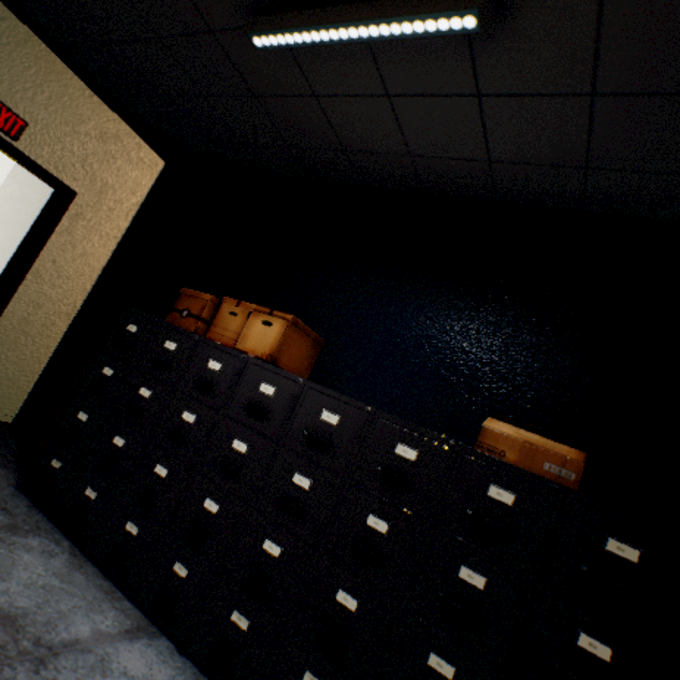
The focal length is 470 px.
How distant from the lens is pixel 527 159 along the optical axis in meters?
2.65

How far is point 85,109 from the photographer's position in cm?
386

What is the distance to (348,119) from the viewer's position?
2905 millimetres

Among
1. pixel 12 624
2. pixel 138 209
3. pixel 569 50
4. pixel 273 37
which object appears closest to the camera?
pixel 12 624

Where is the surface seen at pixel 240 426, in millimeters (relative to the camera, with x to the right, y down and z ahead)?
(-528, 442, 2431)

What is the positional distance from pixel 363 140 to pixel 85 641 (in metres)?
3.02

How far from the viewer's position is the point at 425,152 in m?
2.92

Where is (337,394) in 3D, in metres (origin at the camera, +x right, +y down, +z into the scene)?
(-0.03, 0.25, 2.30)

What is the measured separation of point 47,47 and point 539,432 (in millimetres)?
4447

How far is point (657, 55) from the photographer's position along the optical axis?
186cm

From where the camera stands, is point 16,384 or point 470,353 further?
point 16,384

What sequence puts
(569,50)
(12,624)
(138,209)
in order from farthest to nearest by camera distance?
(138,209), (569,50), (12,624)

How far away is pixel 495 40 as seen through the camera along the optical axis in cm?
203

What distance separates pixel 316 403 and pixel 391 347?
882mm

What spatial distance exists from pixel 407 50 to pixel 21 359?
4.02 m

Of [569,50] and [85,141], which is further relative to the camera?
[85,141]

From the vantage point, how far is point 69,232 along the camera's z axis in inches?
160

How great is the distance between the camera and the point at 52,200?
398 cm

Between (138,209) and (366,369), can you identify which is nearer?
(366,369)

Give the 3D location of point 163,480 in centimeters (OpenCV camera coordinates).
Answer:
(-95, 75, 249)

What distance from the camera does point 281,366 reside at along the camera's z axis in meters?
2.64

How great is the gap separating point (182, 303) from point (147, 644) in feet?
6.18

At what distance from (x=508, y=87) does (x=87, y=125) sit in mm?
3563
